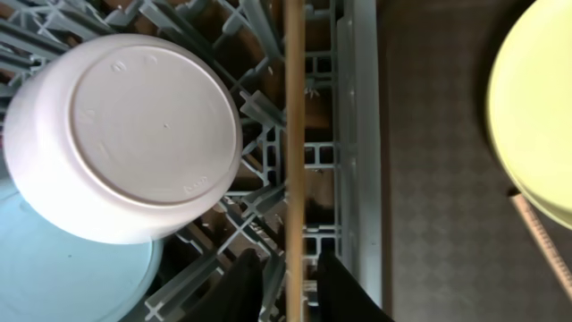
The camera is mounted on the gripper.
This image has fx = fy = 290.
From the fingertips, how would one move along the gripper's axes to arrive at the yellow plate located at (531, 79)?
Estimate: 16.9 cm to the right, 3.6 cm up and 13.4 cm forward.
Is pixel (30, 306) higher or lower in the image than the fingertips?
Pixel (30, 306) is lower in the image.
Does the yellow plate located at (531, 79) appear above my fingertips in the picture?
Yes.
